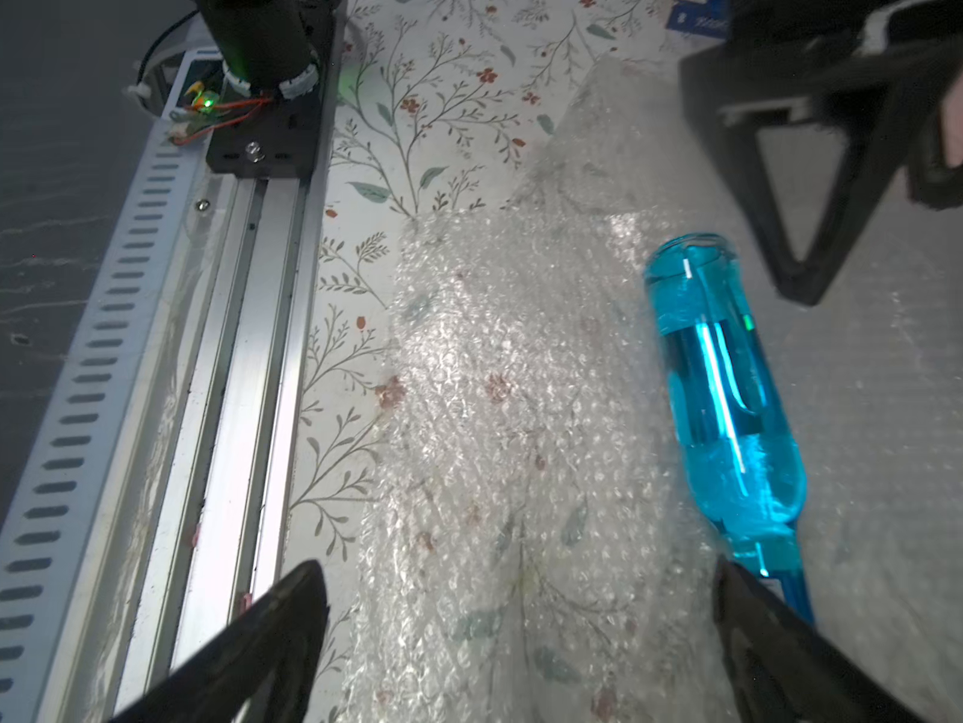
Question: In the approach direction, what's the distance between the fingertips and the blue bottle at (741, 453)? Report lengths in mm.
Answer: Around 87 millimeters forward.

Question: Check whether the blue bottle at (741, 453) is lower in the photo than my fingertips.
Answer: No.

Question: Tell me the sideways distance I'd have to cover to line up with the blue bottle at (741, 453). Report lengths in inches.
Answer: Probably 3.9 inches to the right.

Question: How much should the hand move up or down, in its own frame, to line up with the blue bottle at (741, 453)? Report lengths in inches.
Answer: Move the gripper 1.3 inches down.

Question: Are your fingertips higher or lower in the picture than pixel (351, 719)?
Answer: The fingertips are higher in the picture.

